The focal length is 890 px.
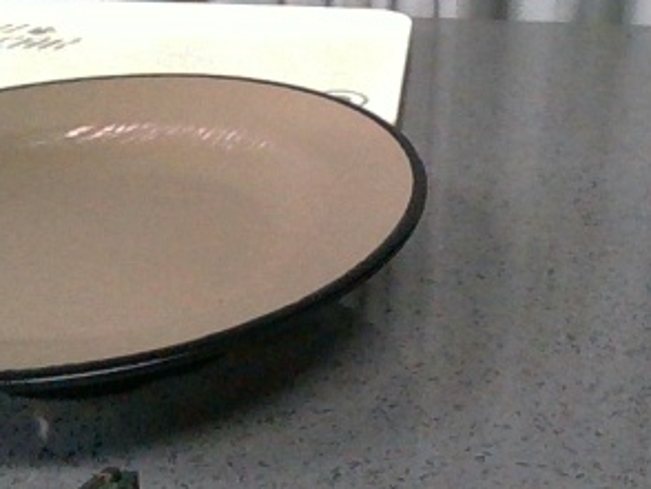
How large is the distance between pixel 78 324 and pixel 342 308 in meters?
0.092

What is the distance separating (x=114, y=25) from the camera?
0.686 metres

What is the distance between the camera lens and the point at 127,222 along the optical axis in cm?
33.8

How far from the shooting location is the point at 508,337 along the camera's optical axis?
29.9 cm

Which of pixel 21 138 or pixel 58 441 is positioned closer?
pixel 58 441

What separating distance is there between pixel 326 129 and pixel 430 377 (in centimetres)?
11.9

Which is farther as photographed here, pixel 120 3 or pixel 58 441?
pixel 120 3

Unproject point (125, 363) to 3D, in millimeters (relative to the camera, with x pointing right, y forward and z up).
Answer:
(-46, 209, -28)

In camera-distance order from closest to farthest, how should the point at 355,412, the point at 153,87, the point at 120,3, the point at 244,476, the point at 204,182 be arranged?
the point at 244,476 → the point at 355,412 → the point at 204,182 → the point at 153,87 → the point at 120,3

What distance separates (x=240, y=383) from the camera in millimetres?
280

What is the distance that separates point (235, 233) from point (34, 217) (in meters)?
0.079

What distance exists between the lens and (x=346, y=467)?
24.2cm

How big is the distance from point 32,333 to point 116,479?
19.5cm

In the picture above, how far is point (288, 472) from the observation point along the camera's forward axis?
0.241 m

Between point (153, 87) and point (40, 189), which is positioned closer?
point (40, 189)

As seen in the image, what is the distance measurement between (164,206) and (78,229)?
3.3cm

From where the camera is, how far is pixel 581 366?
283 millimetres

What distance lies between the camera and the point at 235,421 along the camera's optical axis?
0.262 m

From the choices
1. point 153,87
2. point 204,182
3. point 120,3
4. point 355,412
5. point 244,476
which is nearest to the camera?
point 244,476

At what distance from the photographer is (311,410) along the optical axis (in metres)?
0.267

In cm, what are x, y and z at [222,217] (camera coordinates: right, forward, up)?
(-3.8, 33.6, 1.0)

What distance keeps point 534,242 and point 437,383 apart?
0.113m

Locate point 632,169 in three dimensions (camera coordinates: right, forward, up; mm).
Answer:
(154, 434, 38)
